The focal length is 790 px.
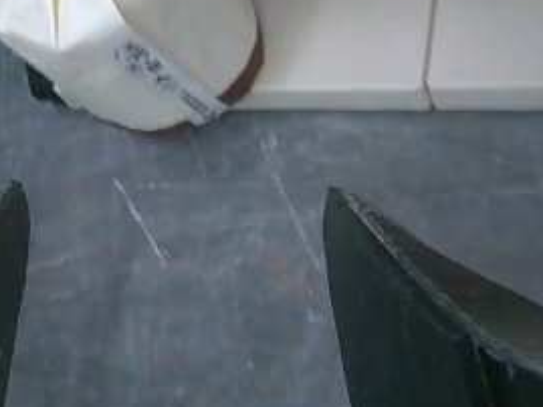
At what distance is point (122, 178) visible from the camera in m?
0.470

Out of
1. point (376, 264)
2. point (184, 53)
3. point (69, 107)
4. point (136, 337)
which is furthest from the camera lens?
point (69, 107)

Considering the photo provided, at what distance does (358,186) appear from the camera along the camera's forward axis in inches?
16.31

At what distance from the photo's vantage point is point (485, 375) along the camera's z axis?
0.253 ft

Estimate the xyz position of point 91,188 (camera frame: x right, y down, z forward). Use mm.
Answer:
(-110, -9, 476)

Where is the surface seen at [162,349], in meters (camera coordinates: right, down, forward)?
(-0.058, 0.075, 0.421)

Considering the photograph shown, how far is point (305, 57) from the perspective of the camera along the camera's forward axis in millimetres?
422

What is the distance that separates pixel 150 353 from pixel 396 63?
0.646 feet

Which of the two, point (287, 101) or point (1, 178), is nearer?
point (287, 101)

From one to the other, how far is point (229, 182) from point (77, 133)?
0.387 feet

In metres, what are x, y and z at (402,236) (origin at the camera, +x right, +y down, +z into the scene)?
(0.019, 0.005, 0.121)

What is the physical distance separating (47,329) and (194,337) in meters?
0.094

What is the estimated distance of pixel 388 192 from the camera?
40.7cm

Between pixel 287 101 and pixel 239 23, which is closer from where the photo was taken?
pixel 239 23

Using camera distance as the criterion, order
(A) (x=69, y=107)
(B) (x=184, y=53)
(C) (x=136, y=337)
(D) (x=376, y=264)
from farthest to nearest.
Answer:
(A) (x=69, y=107)
(C) (x=136, y=337)
(B) (x=184, y=53)
(D) (x=376, y=264)

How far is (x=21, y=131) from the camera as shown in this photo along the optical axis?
51.5cm

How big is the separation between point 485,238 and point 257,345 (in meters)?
0.121

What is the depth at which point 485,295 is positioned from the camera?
0.324 feet

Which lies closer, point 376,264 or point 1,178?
point 376,264

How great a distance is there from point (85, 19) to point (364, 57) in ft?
0.497

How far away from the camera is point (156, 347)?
0.422m

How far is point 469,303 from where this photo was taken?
0.096 metres
